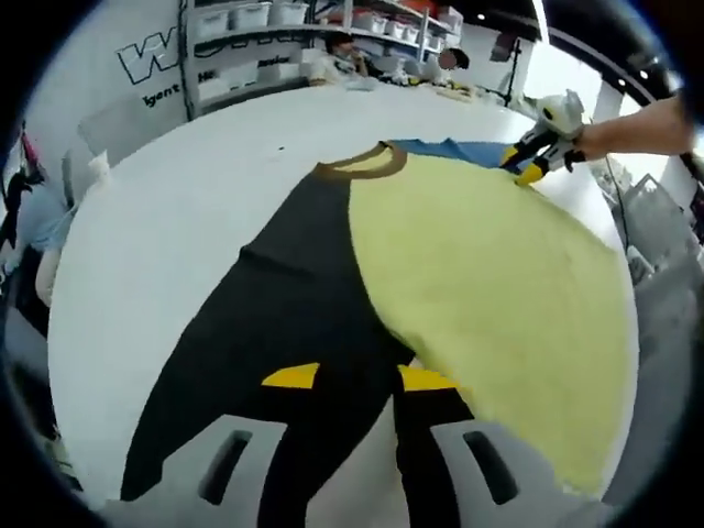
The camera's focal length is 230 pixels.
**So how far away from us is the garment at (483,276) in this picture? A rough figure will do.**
Approx. 0.17 meters

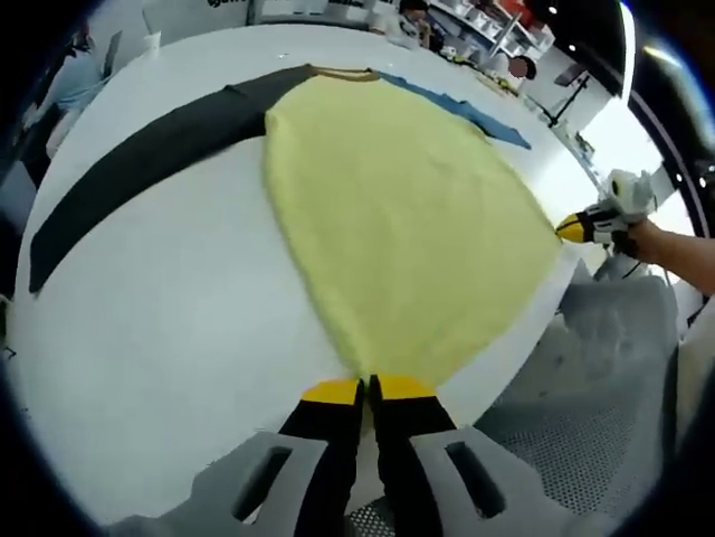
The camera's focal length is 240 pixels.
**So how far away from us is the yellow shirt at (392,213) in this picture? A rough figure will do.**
Approx. 0.18 meters

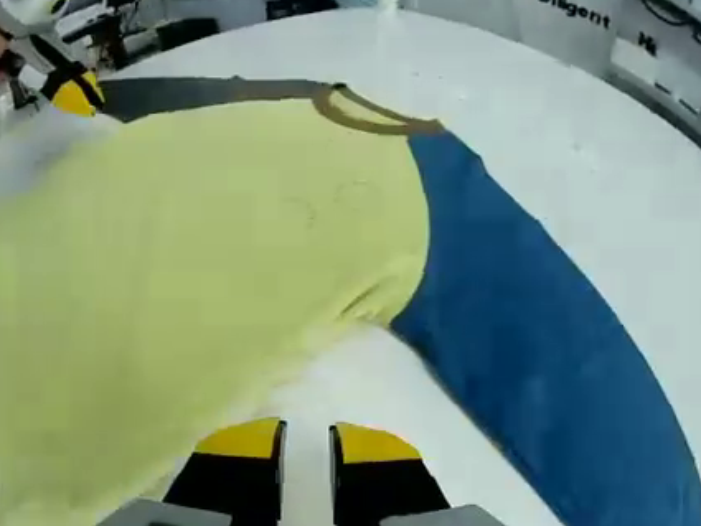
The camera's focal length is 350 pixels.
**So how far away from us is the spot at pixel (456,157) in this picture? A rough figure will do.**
Approx. 0.27 meters

